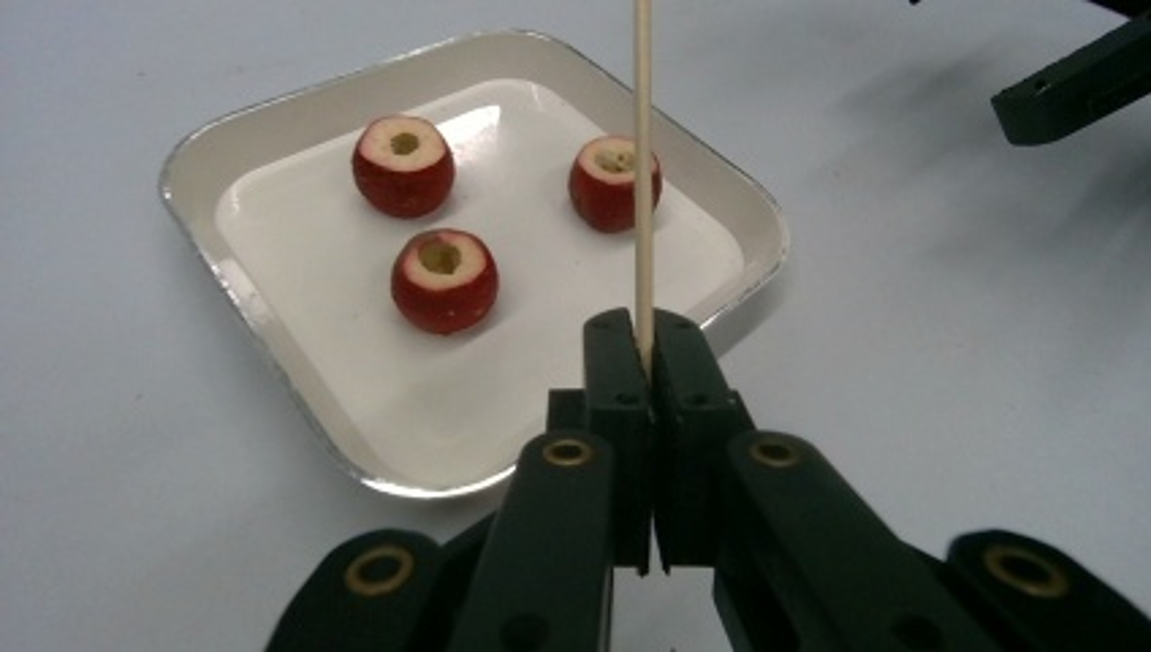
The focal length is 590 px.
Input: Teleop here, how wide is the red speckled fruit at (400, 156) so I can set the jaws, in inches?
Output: ~1.2 in
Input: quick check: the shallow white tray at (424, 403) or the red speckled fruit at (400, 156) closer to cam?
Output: the shallow white tray
